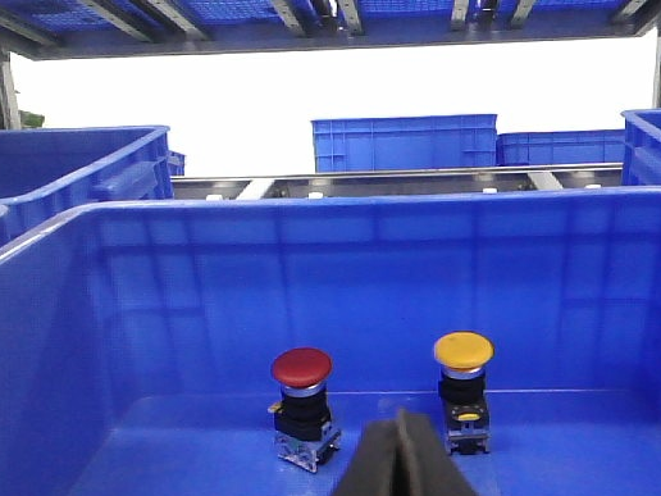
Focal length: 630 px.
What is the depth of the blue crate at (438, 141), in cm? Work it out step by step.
True size ≈ 38.0 cm
Edge pixels: (316, 146), (495, 140)
Apparent size = sqrt((495 - 316)^2 + (146 - 140)^2) = 179 px
Distance = focal length * true size / apparent size = 630 * 38.0 / 179 = 133.7 cm
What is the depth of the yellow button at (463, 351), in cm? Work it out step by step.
True size ≈ 3.7 cm
Edge pixels: (434, 351), (493, 351)
Apparent size = 493 - 434 = 59 px
Distance = focal length * true size / apparent size = 630 * 3.7 / 59 = 39.5 cm
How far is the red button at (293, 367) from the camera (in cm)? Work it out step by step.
True size ≈ 3.7 cm
Edge pixels: (272, 367), (331, 367)
Apparent size = 331 - 272 = 59 px
Distance = focal length * true size / apparent size = 630 * 3.7 / 59 = 39.5 cm
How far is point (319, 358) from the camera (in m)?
0.398
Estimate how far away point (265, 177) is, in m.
1.061
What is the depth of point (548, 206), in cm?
41.9
